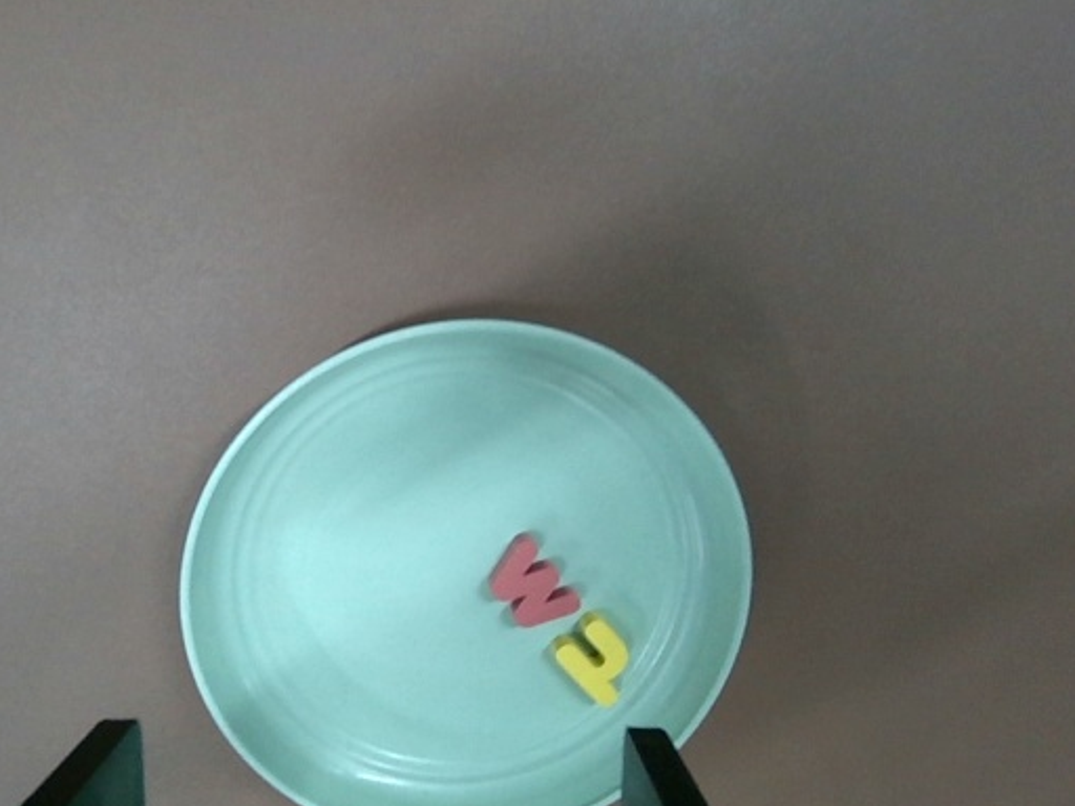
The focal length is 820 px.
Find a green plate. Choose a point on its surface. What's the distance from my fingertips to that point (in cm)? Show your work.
Where the fingertips would meet: at (385, 767), depth ≈ 16.4 cm
Green plate: at (362, 666), depth ≈ 31.1 cm
Forward = object depth − fingertip depth = 31.1 − 16.4 = 14.7 cm
Right of the fingertips ≈ -1.8 cm
Down from the fingertips ≈ 1.7 cm
Distance = √(forward² + right² + down²) = √(14.7² + (-1.8)² + 1.7²) = 14.9 cm
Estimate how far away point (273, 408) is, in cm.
25.8
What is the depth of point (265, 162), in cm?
26.5
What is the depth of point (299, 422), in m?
0.276
